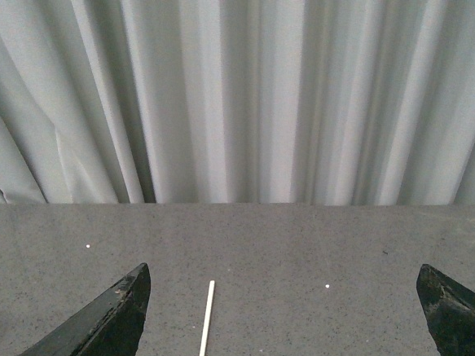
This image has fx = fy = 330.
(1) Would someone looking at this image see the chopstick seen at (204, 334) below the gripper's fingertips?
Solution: Yes.
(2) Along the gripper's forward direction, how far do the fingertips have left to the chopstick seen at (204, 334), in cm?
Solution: Around 19.3 centimeters forward.
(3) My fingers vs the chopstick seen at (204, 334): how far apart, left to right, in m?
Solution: It's 0.066 meters to the left.
